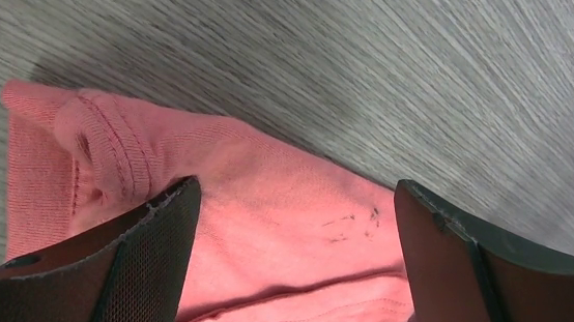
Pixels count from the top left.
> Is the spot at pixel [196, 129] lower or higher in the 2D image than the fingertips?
In the 2D image, the spot at pixel [196, 129] appears higher than the fingertips.
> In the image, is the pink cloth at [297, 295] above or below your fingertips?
In the image, the pink cloth at [297, 295] is below the fingertips.
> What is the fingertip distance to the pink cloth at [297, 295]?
I estimate 71mm.
